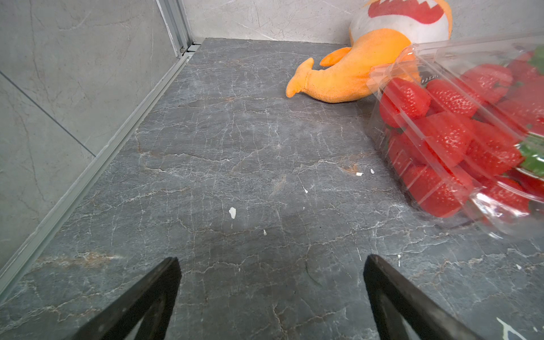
1. fingers to the strawberry box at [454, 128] how far
(in mm)
150 mm.
